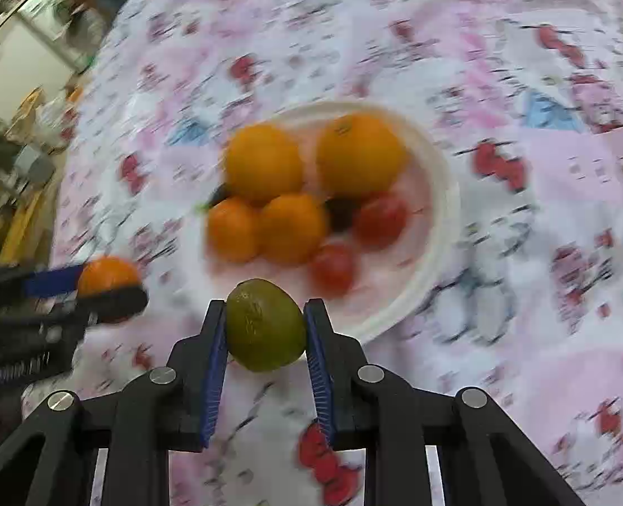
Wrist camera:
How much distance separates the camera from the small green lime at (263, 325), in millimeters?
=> Maybe 110 millimeters.
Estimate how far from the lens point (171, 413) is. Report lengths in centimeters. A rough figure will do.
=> I'd say 7 centimeters.
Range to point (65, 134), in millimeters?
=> The camera is 1486 millimeters from point (65, 134).
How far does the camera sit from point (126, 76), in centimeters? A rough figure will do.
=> 39 centimeters or so.
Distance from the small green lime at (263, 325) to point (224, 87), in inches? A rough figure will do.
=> 12 inches
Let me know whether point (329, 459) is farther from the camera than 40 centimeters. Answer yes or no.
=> no
